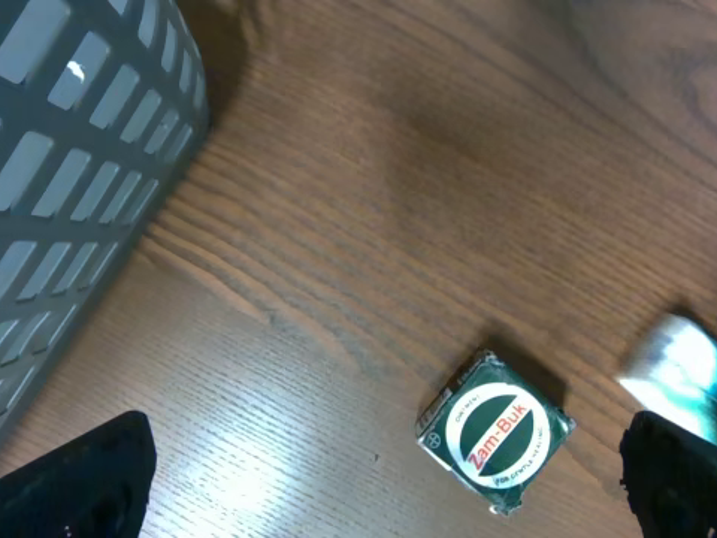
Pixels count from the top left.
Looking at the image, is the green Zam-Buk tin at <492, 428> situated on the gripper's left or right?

Confirmed: right.

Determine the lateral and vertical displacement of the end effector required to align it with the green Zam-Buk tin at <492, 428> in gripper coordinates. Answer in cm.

It's 5.8 cm to the right and 11.9 cm down in the gripper's frame.

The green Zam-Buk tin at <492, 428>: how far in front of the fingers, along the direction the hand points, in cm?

About 12.6 cm, forward only.

